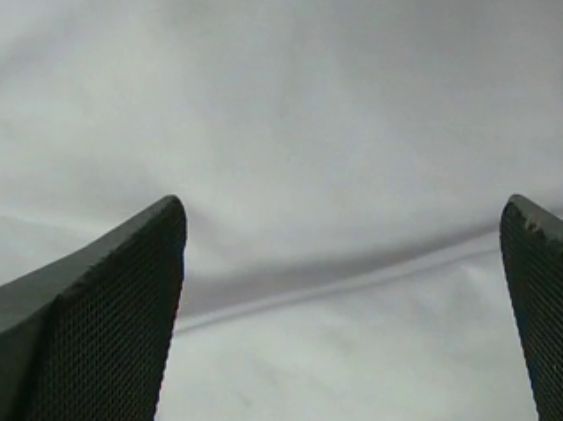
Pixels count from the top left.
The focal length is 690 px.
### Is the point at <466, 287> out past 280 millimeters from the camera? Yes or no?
no

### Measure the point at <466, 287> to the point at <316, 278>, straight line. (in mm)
~51 millimeters

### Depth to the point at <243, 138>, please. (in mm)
~215 millimeters

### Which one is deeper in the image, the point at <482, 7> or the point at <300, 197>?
the point at <300, 197>

